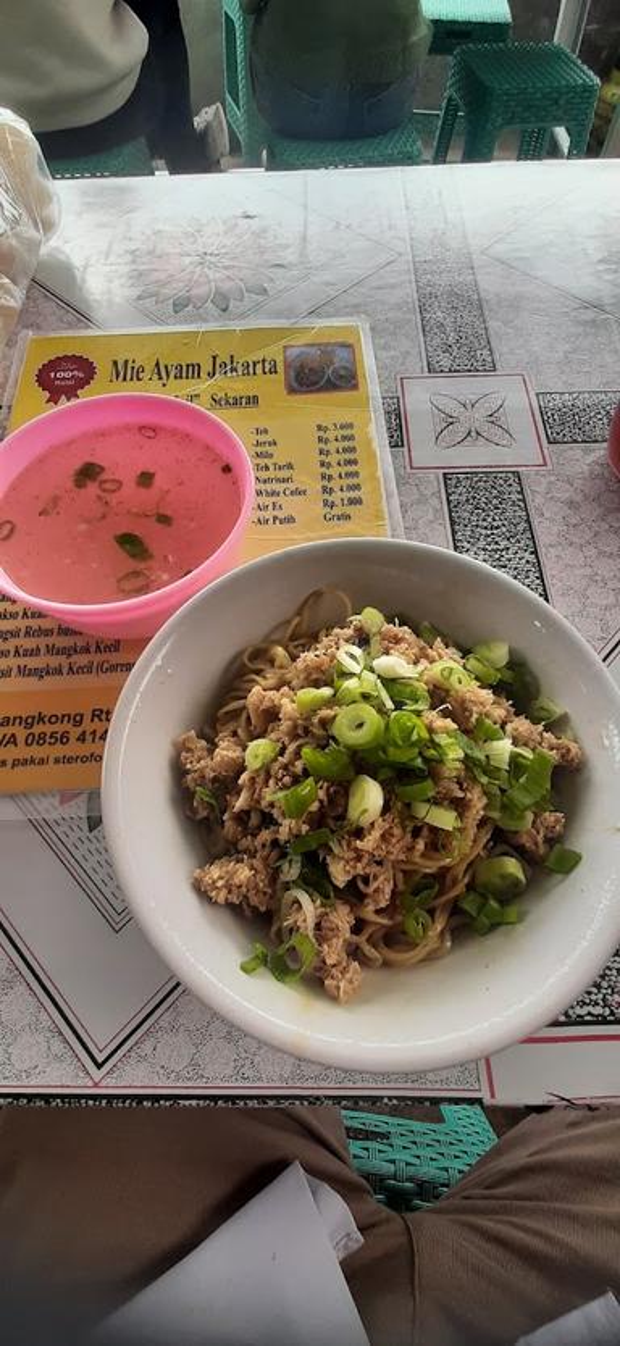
### width of the green plastic stool seen at (517, 99)?
0.28 m

### depth of the green plastic stool seen at (517, 99)
1.78 m

